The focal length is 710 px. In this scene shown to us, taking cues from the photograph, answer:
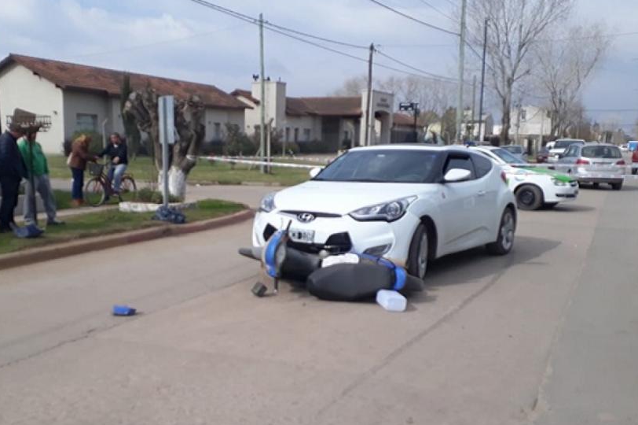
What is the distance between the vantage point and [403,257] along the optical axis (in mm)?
7574

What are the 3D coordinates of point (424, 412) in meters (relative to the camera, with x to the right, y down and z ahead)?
(0.67, 1.27, 4.56)

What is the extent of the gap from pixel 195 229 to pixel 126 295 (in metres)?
5.05

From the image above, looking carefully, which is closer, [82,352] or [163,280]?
[82,352]

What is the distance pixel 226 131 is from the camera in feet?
149

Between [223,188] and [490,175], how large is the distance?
568 inches

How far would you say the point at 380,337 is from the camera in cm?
615

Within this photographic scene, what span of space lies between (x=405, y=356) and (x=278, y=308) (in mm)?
1820

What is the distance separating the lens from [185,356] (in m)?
5.55

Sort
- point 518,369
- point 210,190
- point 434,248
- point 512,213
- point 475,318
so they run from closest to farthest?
point 518,369 < point 475,318 < point 434,248 < point 512,213 < point 210,190

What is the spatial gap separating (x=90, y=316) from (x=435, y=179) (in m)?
4.39

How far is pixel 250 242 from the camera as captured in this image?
11405 mm

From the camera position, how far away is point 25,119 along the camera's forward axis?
11.6 meters

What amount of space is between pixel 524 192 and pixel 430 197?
1045 centimetres

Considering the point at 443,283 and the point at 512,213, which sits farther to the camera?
the point at 512,213

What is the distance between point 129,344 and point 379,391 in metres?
2.22

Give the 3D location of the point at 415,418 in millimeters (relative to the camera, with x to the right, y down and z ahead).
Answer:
(599, 1283, 4470)

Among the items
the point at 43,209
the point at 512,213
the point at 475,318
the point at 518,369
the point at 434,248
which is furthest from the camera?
the point at 43,209

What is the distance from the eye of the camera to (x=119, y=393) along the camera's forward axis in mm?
4728

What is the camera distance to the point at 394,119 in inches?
2985

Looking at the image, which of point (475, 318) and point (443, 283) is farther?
point (443, 283)

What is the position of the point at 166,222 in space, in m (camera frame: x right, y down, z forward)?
(-2.71, 0.18, 12.43)

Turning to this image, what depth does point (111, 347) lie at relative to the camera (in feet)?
18.9
